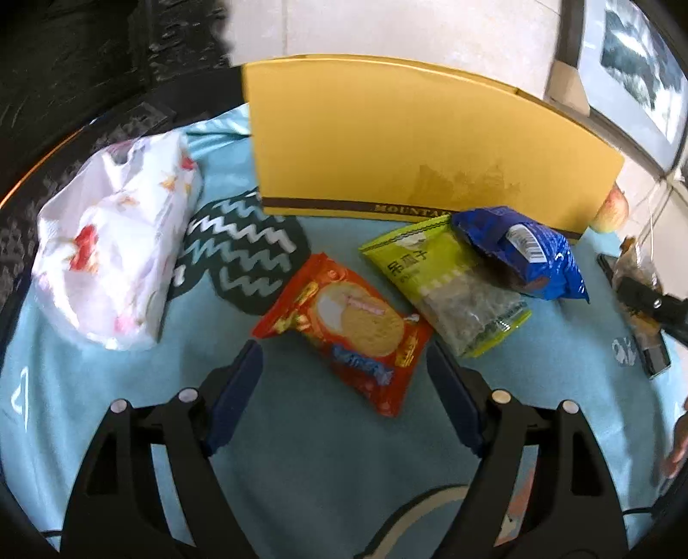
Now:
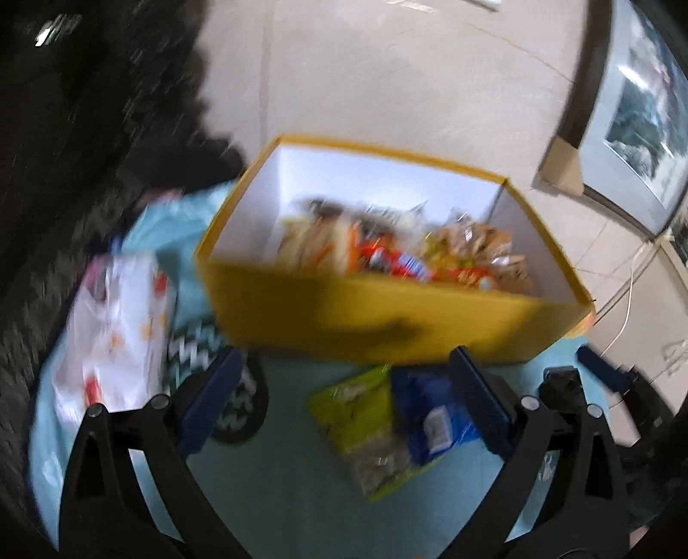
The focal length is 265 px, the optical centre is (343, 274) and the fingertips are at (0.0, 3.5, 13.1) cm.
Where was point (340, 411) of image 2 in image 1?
[404, 251]
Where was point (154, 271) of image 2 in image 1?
[182, 147]
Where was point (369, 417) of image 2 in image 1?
[441, 255]
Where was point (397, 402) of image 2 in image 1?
[468, 234]
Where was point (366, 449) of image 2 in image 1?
[447, 290]
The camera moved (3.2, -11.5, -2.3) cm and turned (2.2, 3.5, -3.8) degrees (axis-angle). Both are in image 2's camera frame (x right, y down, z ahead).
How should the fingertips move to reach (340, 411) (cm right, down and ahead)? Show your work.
Match in image 1: (404, 251)
Lens distortion: too large to triangulate
Estimated depth: about 19.2 cm
Right of the camera: about -0.2 cm
Down from the camera: about 11.0 cm
From the fingertips = (right, down, depth) - fingertips = (-0.2, 11.0, 19.2) - (0.0, 3.5, 13.1) = (-0.2, 7.5, 6.1) cm
Would the fingertips close on that exact spot? no
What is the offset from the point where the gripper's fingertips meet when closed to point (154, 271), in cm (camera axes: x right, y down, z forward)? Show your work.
Match in image 1: (182, 147)
Lens distortion: too large to triangulate
Estimated depth: about 20.0 cm
Right of the camera: about -17.5 cm
Down from the camera: about -0.2 cm
From the fingertips = (right, down, depth) - fingertips = (-17.5, -0.2, 20.0) - (0.0, 3.5, 13.1) = (-17.5, -3.7, 6.9) cm
Would the fingertips close on that exact spot? no
